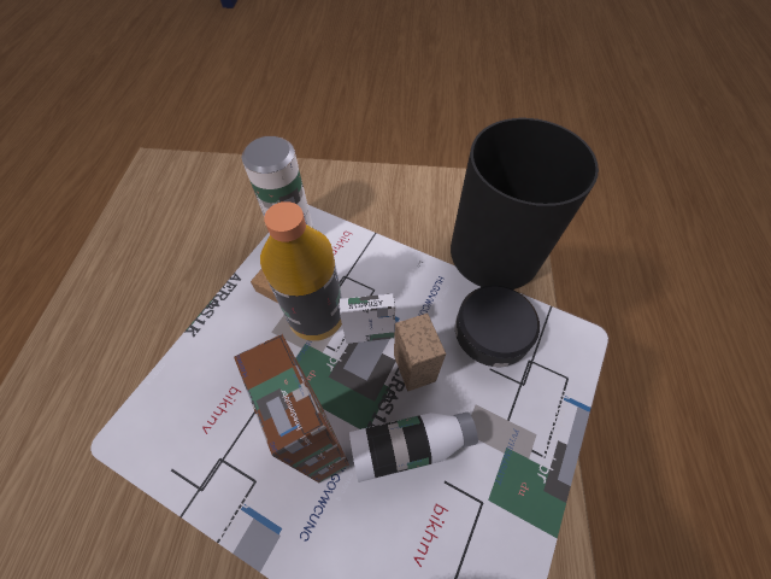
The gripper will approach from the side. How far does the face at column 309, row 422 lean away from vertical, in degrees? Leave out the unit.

90

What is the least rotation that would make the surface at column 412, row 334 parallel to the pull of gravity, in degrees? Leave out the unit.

90

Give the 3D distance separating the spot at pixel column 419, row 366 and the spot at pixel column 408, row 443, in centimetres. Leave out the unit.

6.7

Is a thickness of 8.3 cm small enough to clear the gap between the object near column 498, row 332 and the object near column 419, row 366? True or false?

False.

